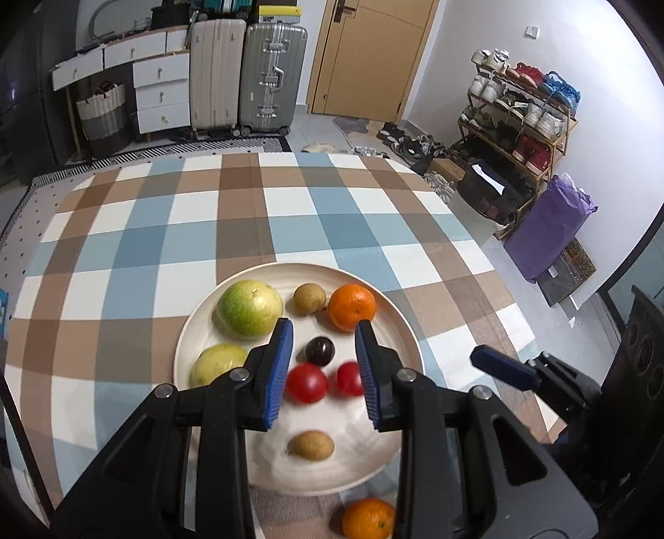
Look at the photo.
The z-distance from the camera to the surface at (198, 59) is 93.0 cm.
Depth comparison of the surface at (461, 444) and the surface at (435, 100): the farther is the surface at (435, 100).
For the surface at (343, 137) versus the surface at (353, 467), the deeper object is the surface at (343, 137).
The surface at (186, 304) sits 21.3 cm from the camera.
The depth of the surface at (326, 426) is 16.7 cm.
